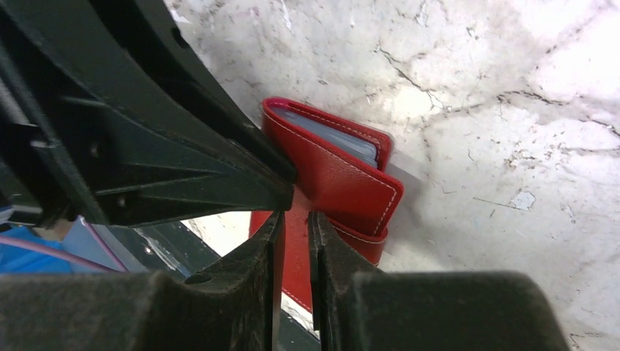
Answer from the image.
Roughly how far is pixel (362, 73) from pixel (549, 242) in the actual scene?
A. 10 centimetres
B. 19 centimetres
C. 5 centimetres
A. 10 centimetres
Of the two, pixel (222, 39) and pixel (551, 301), which one is farther back?
A. pixel (222, 39)
B. pixel (551, 301)
A. pixel (222, 39)
Give me the depth of pixel (531, 238).
A. 12 centimetres
B. 34 centimetres
C. 17 centimetres
D. 24 centimetres
A. 12 centimetres
Which object, pixel (596, 85) or pixel (362, 73), has more distance to the camera?
A. pixel (362, 73)
B. pixel (596, 85)
A. pixel (362, 73)
What depth does the camera see pixel (420, 155) at?
A. 14 centimetres
B. 20 centimetres
A. 14 centimetres
